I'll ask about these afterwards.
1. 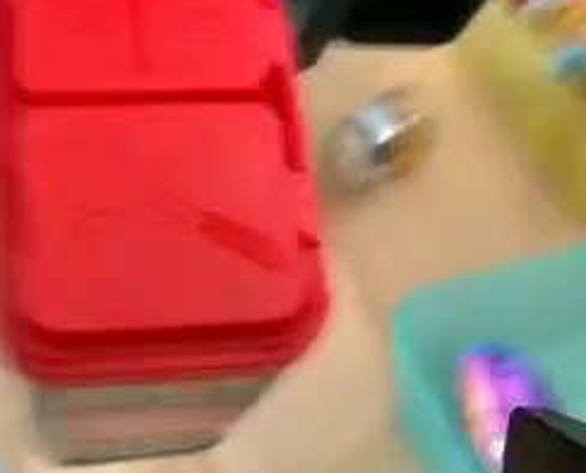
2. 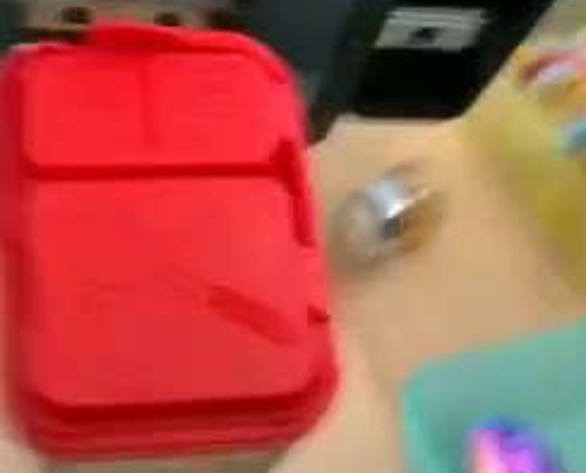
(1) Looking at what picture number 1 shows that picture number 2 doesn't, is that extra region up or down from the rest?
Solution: down
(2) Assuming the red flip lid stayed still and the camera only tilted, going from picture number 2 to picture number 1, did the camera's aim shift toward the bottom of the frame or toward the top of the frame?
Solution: toward the bottom of the frame
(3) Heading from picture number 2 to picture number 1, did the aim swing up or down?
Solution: down
